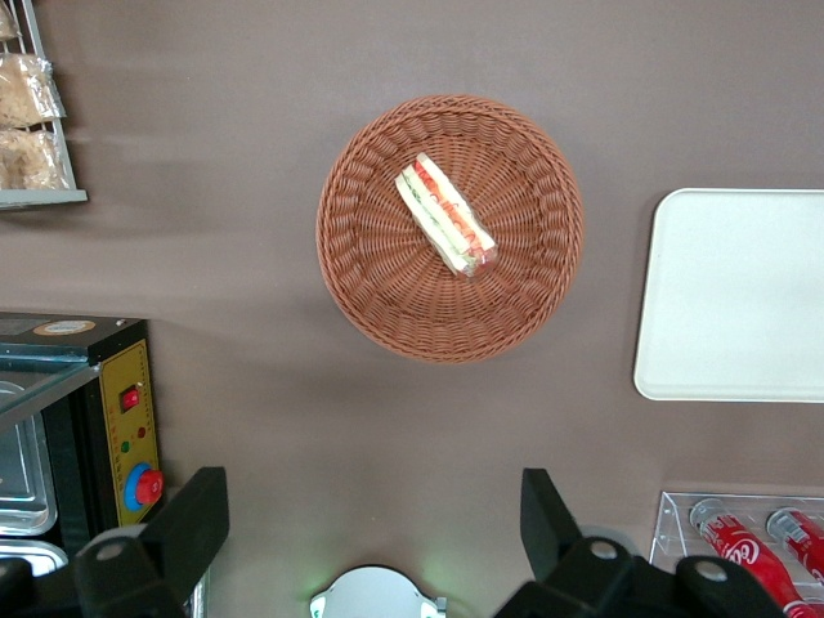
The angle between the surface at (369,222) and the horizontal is 4°.
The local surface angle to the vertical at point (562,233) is 31°.
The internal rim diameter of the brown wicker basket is 0.271 m.
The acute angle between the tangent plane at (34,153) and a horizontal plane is 15°.
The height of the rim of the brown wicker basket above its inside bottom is 0.049 m.
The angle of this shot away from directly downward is 14°.
